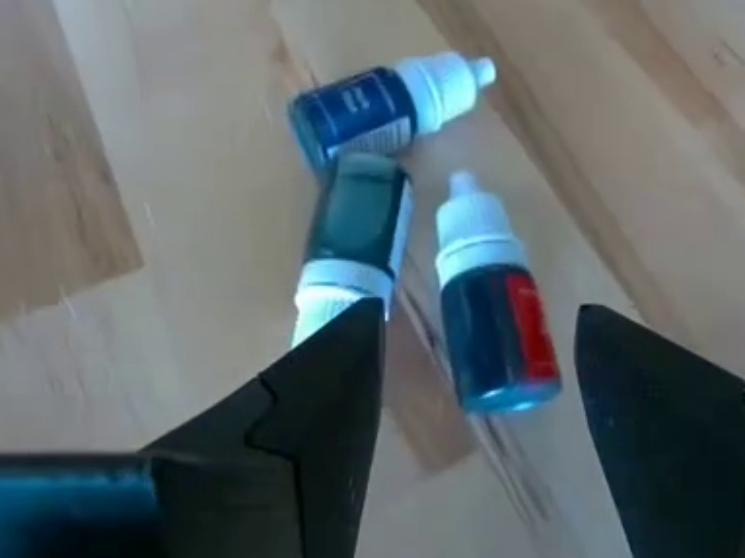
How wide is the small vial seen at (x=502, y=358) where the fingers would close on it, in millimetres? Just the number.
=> 18
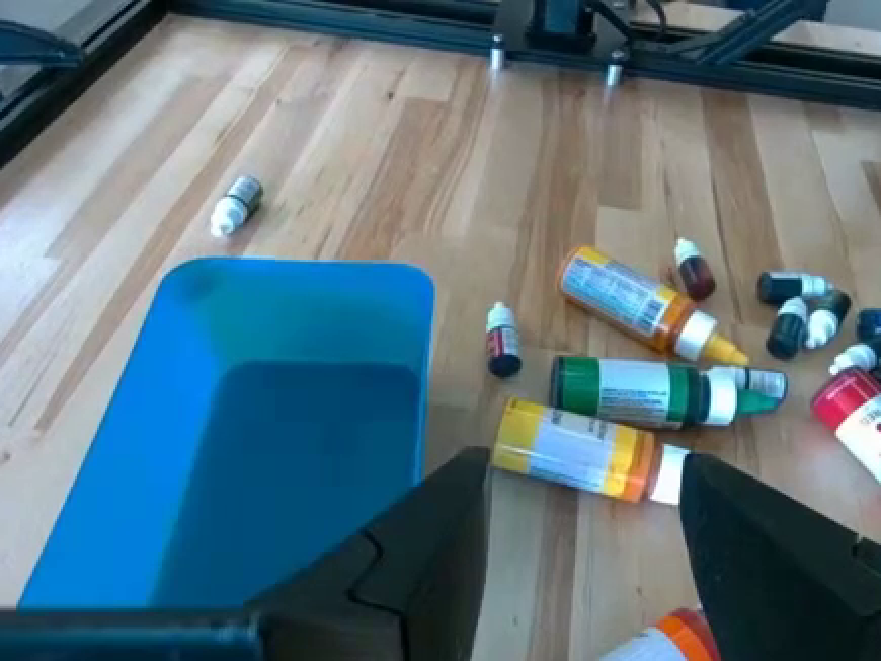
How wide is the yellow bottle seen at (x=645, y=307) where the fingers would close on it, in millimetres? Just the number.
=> 33
